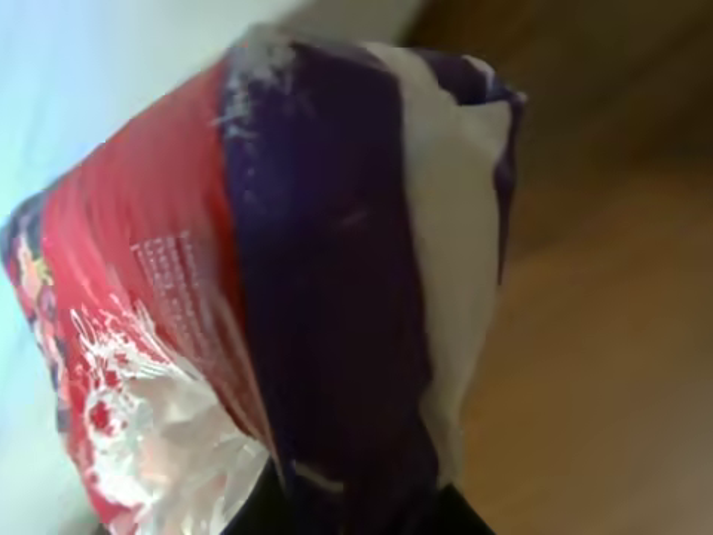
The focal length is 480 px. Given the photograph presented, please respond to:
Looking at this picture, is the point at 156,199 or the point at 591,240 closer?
the point at 156,199

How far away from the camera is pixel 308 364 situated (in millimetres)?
64

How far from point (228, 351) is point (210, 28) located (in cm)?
15.1

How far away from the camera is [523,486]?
0.215 metres

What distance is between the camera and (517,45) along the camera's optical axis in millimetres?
207

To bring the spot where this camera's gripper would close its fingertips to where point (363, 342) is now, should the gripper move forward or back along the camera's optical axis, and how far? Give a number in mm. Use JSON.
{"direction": "back", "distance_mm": 29}

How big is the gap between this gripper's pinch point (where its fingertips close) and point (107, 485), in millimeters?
69

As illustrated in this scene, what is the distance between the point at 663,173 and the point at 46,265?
0.654ft

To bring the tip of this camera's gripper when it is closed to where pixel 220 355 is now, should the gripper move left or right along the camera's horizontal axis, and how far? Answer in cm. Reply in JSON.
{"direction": "left", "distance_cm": 1.7}

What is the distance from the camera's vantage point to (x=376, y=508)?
5.8 centimetres

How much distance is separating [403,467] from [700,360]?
0.504 feet

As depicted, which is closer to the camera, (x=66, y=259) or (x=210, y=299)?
(x=210, y=299)

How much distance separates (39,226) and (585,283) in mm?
188

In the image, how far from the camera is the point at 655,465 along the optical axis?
182mm

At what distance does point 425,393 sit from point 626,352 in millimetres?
149

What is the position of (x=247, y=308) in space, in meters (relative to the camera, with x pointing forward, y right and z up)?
(0.065, -0.015, -0.006)

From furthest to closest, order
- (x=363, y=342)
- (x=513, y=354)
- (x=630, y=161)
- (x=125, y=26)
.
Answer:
(x=513, y=354) > (x=630, y=161) > (x=125, y=26) > (x=363, y=342)

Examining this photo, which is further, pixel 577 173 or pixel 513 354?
pixel 513 354

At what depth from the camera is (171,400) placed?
0.107 m

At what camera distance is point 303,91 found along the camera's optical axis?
0.064 metres

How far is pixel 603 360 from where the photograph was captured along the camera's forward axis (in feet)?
0.628

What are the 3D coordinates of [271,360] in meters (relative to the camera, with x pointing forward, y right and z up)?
(0.065, -0.012, -0.012)

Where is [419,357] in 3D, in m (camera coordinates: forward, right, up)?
(0.070, 0.009, -0.013)

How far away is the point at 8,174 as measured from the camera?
0.566 ft

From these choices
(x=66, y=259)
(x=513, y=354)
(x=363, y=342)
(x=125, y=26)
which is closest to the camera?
(x=363, y=342)

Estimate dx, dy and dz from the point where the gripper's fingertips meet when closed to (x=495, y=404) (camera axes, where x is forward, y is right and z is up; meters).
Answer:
(0.127, 0.067, -0.028)
